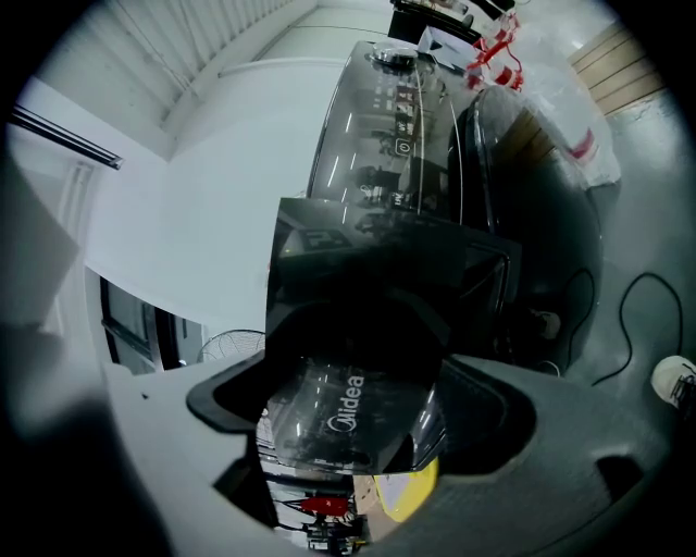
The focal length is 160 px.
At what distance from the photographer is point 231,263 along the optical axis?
0.538 metres

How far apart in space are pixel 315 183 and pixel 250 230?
21.08 inches

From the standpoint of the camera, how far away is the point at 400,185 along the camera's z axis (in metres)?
0.126

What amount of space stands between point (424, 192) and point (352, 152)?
0.072 meters

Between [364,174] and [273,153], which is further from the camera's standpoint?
[273,153]

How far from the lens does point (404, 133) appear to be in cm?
12.5

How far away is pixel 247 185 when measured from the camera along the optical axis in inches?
21.03

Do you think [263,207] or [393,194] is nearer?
[393,194]

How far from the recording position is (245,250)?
537mm

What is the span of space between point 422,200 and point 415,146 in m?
0.058

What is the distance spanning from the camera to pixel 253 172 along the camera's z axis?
534mm

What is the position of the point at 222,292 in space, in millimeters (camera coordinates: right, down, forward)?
(-495, 65, 542)

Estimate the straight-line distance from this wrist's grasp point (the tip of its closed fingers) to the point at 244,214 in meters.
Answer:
0.642

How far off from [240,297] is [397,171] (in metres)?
0.638

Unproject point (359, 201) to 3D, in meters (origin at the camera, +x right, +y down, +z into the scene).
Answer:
(0.008, -0.059, 0.126)

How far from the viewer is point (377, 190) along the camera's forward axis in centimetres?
12.6

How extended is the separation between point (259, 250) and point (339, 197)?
519mm

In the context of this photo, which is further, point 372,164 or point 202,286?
point 202,286

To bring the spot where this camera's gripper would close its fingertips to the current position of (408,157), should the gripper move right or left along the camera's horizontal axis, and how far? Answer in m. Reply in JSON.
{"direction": "right", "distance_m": 0.060}

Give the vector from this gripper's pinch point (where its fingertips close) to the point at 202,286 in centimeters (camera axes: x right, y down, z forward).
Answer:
(-59.6, -0.6, 43.4)

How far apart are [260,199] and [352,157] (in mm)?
559

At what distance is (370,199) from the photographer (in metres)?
0.126

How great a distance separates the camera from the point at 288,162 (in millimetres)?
535

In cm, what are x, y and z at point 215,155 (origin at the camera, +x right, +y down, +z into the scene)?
(-62.0, -55.7, 52.9)
